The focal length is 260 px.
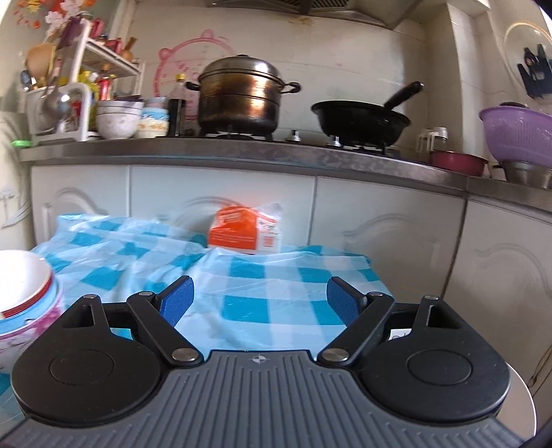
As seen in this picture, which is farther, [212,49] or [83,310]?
[212,49]

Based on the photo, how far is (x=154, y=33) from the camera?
87.0 centimetres

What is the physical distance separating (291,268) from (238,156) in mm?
247

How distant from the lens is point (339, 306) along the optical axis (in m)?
0.121

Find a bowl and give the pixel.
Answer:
(24, 293)

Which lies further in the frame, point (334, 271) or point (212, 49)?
point (212, 49)

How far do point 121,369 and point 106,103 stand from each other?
0.662m

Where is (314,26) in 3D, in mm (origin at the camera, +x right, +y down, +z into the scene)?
(190, -861, 880)

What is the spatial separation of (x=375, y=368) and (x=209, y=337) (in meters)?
0.173

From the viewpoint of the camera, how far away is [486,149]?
0.650 m

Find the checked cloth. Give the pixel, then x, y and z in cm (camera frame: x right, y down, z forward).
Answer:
(241, 275), at (-3.9, 7.0, 33.7)

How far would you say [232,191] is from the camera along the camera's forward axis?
0.535 meters

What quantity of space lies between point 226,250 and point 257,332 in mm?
226

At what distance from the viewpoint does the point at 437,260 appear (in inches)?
18.39

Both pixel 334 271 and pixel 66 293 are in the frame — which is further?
pixel 334 271

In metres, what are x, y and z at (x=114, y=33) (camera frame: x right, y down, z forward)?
(-0.588, -0.714, 0.633)

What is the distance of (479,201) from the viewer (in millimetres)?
421

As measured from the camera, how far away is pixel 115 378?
4.5cm

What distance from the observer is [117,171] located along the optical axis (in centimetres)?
50.7
